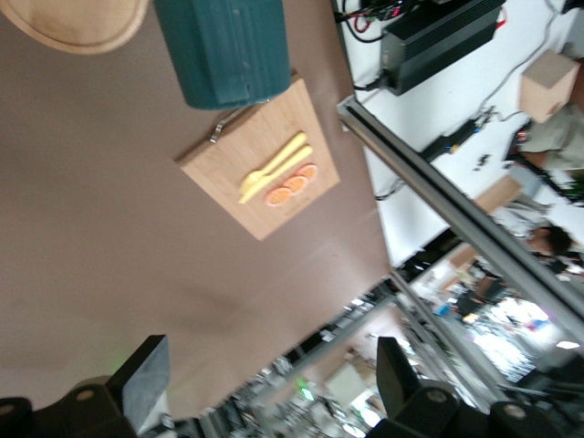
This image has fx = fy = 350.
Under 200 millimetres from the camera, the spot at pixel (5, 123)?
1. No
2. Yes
1.
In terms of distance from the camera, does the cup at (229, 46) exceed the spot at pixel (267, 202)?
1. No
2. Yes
1.
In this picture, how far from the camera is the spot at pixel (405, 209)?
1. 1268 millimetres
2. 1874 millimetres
1.
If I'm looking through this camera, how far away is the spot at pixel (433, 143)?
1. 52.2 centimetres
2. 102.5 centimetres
2.
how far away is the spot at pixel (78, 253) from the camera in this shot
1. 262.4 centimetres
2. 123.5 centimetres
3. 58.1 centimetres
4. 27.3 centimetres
3.
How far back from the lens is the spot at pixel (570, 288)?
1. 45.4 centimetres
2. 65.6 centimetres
1.
